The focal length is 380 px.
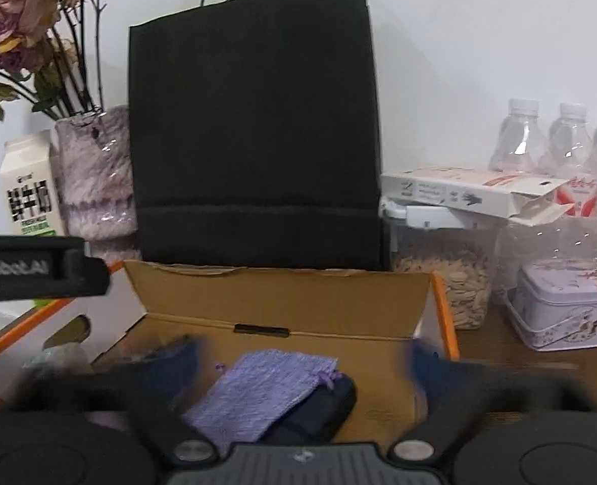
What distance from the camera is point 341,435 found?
0.772ft

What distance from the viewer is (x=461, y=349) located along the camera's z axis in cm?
30.8

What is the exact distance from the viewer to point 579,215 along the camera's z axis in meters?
0.315

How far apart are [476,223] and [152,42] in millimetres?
350

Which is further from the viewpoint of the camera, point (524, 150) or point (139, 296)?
point (139, 296)

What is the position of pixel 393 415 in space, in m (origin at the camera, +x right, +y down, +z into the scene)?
(0.069, 0.126, 0.248)

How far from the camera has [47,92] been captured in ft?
1.156

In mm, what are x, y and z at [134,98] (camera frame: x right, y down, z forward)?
(-168, -149, 340)

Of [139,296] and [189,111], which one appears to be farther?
[139,296]

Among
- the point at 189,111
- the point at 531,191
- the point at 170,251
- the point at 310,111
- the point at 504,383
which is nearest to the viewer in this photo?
the point at 504,383

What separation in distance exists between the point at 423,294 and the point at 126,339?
30.1cm

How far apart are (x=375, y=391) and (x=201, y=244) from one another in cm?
21.4

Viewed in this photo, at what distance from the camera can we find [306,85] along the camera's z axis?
28.8 cm

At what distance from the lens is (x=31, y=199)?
364 mm

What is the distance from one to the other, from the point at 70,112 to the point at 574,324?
564 millimetres

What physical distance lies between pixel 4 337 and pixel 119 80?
0.381 meters

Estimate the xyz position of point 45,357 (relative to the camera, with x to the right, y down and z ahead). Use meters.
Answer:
(-0.204, 0.091, 0.241)

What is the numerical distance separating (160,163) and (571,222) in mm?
431

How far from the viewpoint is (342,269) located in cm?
33.0

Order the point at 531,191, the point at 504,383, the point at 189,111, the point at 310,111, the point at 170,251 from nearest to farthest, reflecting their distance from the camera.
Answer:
1. the point at 504,383
2. the point at 531,191
3. the point at 310,111
4. the point at 189,111
5. the point at 170,251

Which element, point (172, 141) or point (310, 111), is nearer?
point (310, 111)

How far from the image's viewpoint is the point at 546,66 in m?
0.318

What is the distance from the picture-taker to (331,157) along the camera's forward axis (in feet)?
0.990
